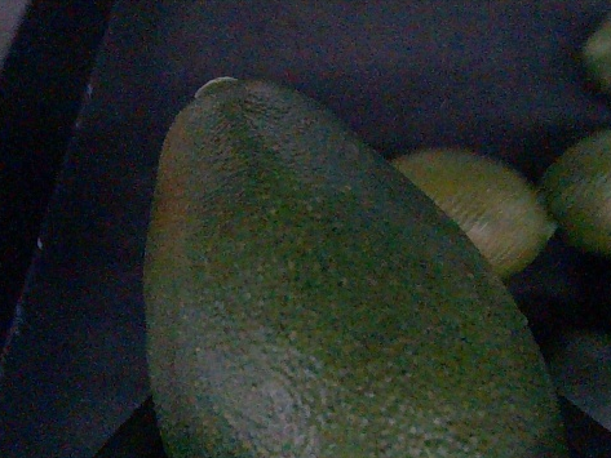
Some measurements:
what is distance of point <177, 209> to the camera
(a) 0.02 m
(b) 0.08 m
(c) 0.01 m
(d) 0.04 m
b
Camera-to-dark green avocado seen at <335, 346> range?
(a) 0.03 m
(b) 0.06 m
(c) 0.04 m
b
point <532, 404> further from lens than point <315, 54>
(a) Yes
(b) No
b
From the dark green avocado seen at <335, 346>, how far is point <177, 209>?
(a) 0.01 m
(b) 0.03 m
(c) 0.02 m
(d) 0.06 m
b
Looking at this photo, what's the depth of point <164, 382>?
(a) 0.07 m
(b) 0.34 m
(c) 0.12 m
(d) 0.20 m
a
